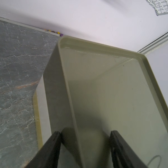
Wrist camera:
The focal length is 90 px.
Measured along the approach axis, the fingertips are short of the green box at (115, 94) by 0.044 metres.
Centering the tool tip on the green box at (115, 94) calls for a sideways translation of 0.043 metres right.
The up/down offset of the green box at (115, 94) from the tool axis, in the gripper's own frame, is 0.018 metres up.
